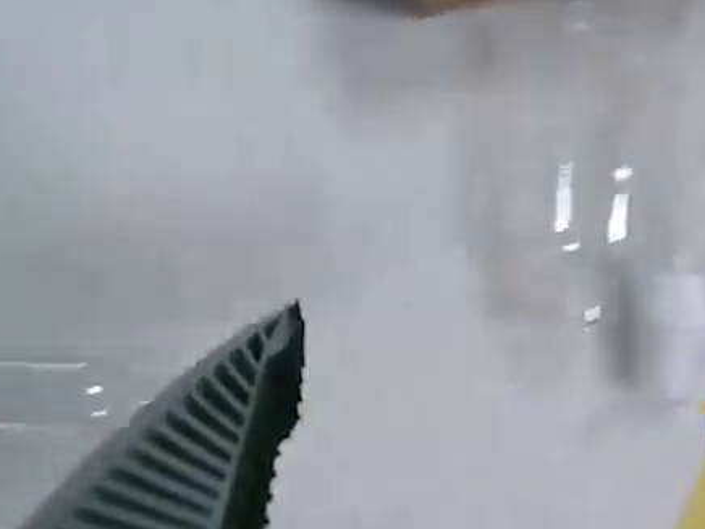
The vector from the spot at 649,313 to the bottles at pixel 595,204 has a length of 1.5 inches.
From the viewpoint of this photo, the spot at 539,325 is 9.2 inches away.
Relative to the camera, the bottles at pixel 595,204 sits at a depth of 9.1 inches.
From the viewpoint of this photo, the spot at 649,313 is 9.0 inches away.
When the spot at 671,426 and the spot at 41,371 are compared by camera distance, the farther is the spot at 41,371.
